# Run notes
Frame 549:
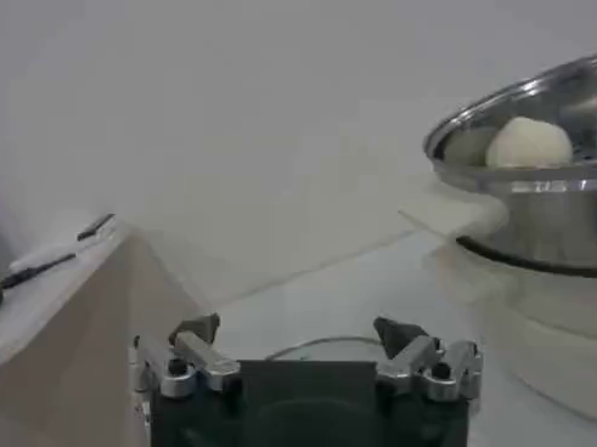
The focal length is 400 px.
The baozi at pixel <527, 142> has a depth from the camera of 39 centimeters.
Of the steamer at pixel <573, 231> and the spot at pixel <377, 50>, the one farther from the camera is the spot at pixel <377, 50>.
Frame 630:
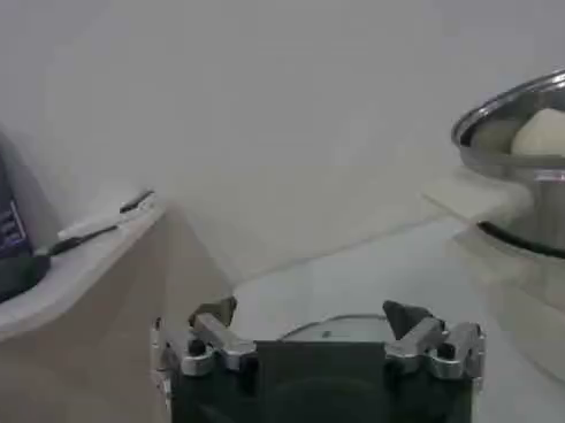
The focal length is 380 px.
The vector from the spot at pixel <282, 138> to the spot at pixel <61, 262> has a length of 38 centimeters.
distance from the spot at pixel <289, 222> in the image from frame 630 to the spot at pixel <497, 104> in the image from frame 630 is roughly 39 centimeters
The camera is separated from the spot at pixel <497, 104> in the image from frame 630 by 39 centimeters.
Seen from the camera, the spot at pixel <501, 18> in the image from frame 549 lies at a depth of 59 centimeters.
